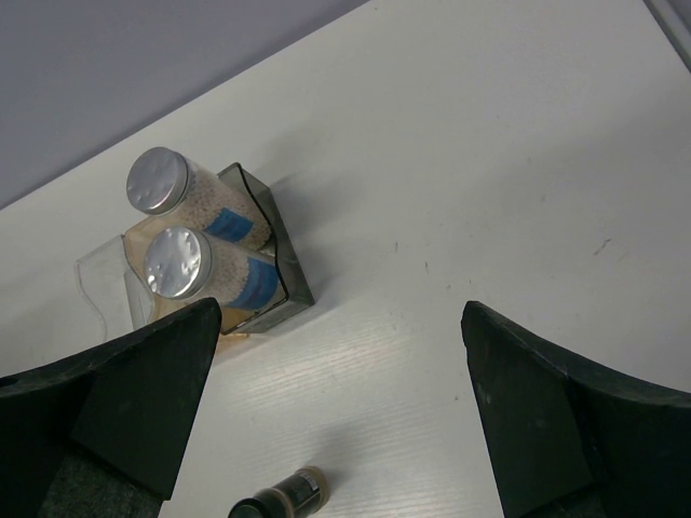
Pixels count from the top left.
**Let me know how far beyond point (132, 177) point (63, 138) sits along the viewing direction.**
About 21.6 centimeters.

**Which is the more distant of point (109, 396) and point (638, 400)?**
Point (109, 396).

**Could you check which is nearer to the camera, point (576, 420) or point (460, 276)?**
Point (576, 420).

